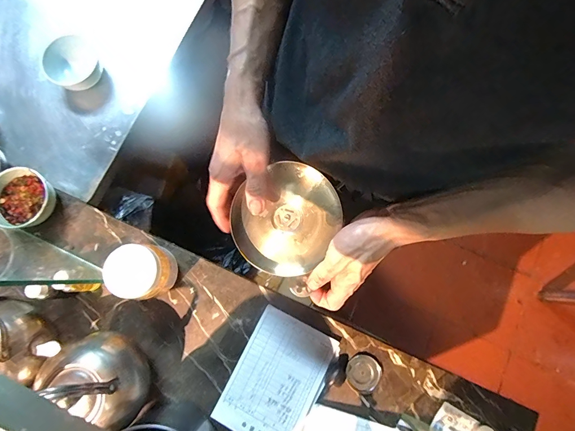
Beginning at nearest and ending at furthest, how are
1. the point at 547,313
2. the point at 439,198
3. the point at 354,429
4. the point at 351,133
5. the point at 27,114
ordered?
the point at 351,133, the point at 439,198, the point at 354,429, the point at 27,114, the point at 547,313

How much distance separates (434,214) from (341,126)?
13.4 centimetres

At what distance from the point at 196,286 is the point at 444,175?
0.41 meters

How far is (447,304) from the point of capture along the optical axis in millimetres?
1424

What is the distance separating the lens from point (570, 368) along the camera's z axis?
1304mm

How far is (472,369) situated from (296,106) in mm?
1351

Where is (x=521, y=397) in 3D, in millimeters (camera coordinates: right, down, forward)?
(858, 670, 1244)

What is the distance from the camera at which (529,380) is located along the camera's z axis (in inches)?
50.60

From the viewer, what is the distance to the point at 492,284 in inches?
55.88

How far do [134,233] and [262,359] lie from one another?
0.996 feet

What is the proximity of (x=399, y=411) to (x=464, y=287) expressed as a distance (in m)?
1.08

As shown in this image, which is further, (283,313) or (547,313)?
(547,313)

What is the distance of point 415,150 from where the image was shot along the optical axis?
0.30m

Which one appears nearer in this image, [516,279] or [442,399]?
[442,399]

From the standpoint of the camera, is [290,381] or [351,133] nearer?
[351,133]

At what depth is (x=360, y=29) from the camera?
0.769ft

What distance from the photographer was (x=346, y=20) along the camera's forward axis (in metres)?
0.24

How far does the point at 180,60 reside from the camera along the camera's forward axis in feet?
2.26

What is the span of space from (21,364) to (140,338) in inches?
6.20

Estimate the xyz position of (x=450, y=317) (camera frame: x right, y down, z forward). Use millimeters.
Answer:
(669, 422, 1392)

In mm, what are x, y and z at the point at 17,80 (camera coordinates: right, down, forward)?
(-523, -262, 635)

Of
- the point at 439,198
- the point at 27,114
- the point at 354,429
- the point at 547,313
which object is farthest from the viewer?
the point at 547,313

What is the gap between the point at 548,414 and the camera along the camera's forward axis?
1.24 m
